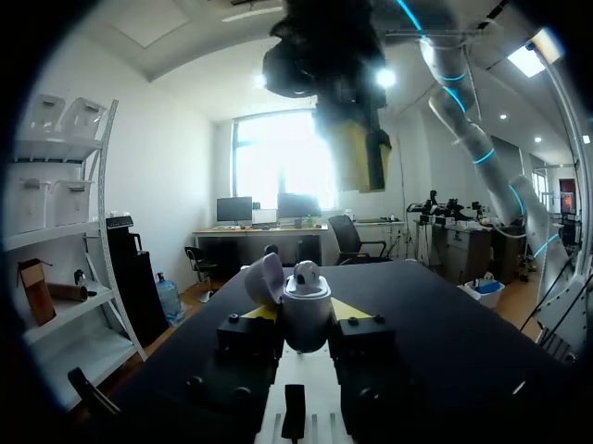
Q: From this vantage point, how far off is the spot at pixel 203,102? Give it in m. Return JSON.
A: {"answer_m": 2.03}
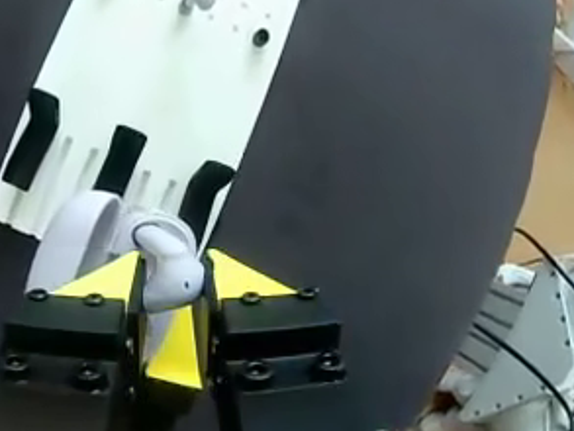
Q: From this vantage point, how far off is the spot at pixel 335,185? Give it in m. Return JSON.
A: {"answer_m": 0.34}
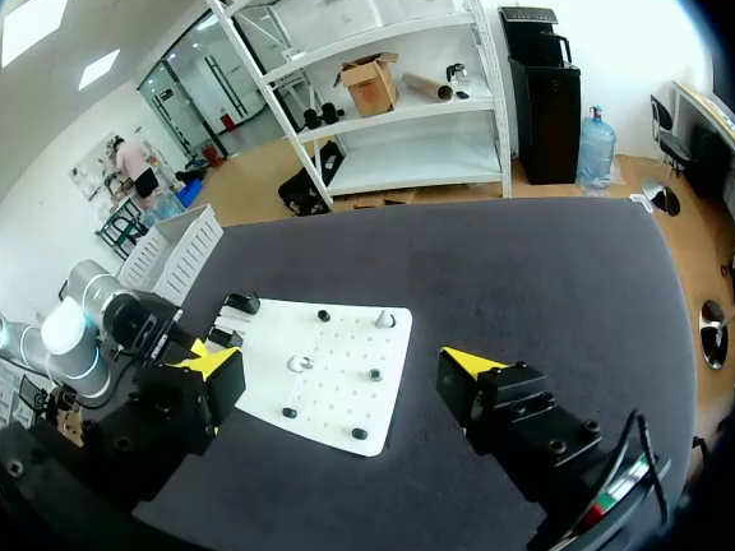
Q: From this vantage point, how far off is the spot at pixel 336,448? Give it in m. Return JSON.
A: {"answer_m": 0.22}
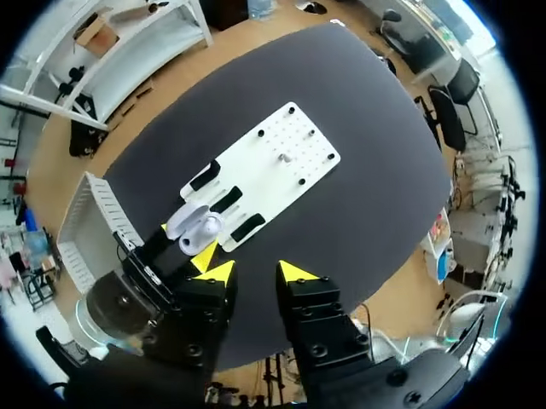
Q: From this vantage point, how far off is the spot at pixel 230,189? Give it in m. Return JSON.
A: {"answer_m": 0.34}
